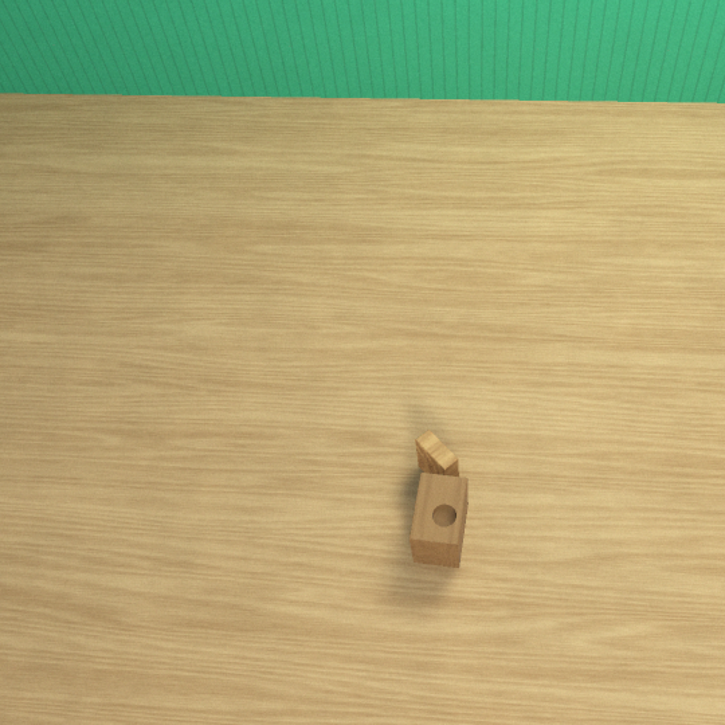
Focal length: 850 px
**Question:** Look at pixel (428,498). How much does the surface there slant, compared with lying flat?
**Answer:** approx. 0 degrees

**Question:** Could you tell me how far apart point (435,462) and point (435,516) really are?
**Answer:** approx. 2.1 in

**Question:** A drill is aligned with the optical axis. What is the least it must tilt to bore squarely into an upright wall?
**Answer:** approx. 56 degrees

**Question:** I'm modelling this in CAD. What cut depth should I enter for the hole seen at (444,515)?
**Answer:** approx. 0.4 in

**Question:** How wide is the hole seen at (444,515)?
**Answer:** approx. 0.9 in

